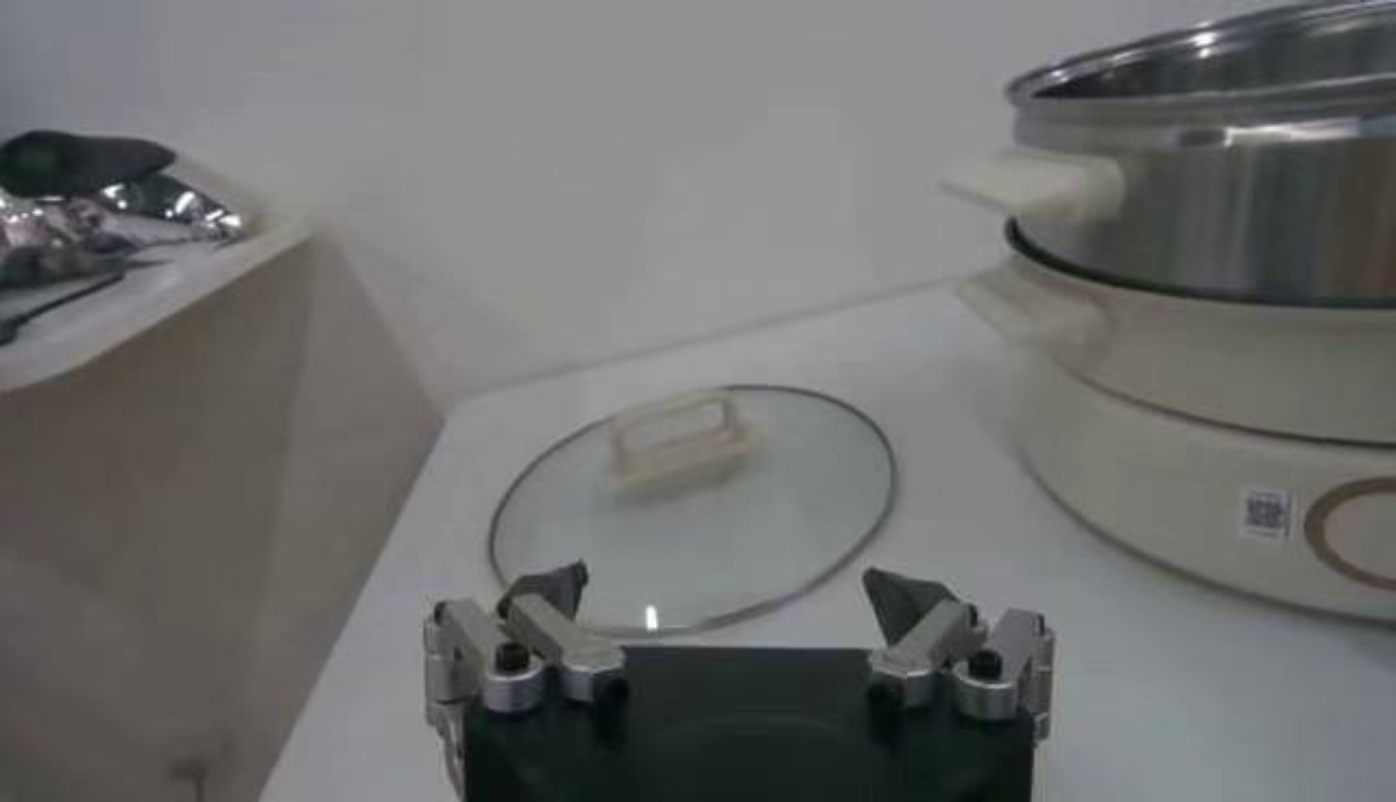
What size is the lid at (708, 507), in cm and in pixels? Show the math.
True span ≈ 27.0 cm
Opposite edges: (494, 564), (893, 459)
Span in pixels = √((893 - 494)² + (564 - 459)²) = 413 px
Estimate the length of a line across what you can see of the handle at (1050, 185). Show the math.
True span ≈ 7.9 cm
Opposite edges: (948, 176), (1124, 192)
Span in pixels = √((1124 - 948)² + (192 - 176)²) = 177 px
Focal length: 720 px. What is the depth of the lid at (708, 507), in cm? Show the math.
Depth = focal length · true span / span in pixels = 720 · 27.0 / 413 = 47.1 cm
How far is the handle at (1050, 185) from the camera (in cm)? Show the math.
Depth = focal length · true span / span in pixels = 720 · 7.9 / 177 = 32.1 cm
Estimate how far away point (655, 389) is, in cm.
65.4
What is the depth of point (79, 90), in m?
0.59
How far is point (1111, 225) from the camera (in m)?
0.29
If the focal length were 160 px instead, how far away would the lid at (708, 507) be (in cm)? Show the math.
Depth = focal length · true span / span in pixels = 160 · 27.0 / 413 = 10.5 cm
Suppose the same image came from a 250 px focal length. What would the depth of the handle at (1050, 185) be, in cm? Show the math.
Depth = focal length · true span / span in pixels = 250 · 7.9 / 177 = 11.2 cm
